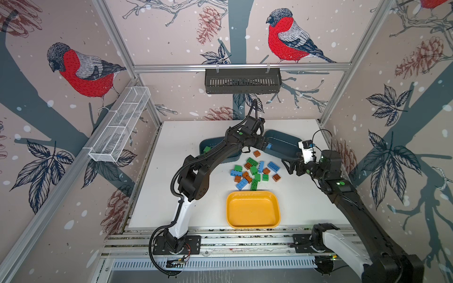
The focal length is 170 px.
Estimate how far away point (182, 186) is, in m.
0.57
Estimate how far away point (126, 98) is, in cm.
86.1
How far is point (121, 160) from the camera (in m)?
0.89
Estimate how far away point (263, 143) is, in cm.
83.3
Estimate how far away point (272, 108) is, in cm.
123.0
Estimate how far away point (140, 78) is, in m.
1.02
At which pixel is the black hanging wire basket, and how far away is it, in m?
(230, 81), 1.102 m
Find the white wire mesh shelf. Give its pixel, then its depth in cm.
(111, 142), 73.2 cm
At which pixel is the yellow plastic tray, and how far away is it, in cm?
(245, 209), 84.5 cm
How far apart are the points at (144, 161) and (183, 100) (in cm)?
46.9
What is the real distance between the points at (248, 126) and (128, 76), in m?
0.76
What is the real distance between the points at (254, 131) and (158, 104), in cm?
77.5
